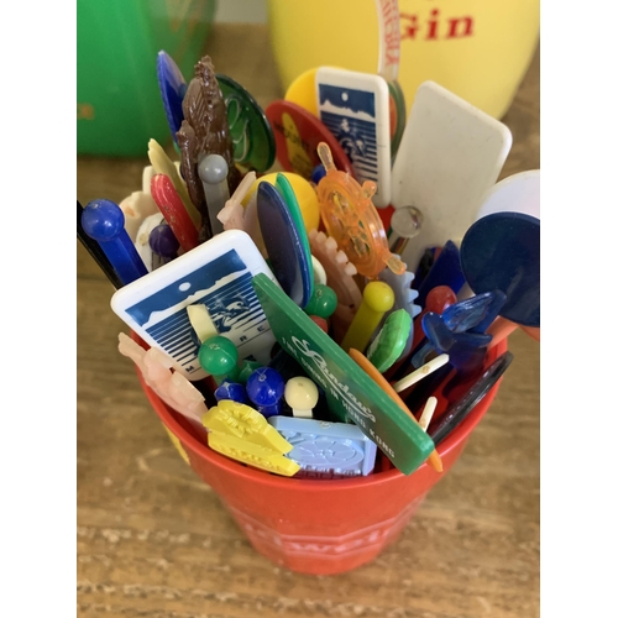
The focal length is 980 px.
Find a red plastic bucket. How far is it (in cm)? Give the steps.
Position in the image: (319, 504)
Edges: (189, 464), (423, 497)
Span in the image = sqrt((423 - 189)**2 + (497 - 464)**2) = 236 px
Actual span ~ 6.1 cm
Distance = focal length * actual span / span in the image = 980 * 6.1 / 236 = 25.3 cm
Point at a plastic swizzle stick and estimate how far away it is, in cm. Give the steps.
Position in the image: (113, 239)
Edges: (92, 202), (136, 278)
Span in the image = sqrt((136 - 92)**2 + (278 - 202)**2) = 88 px
Actual span ~ 2.0 cm
Distance = focal length * actual span / span in the image = 980 * 2.0 / 88 = 22.3 cm
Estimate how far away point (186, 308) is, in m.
0.234
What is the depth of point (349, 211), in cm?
24.7
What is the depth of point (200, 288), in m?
0.231
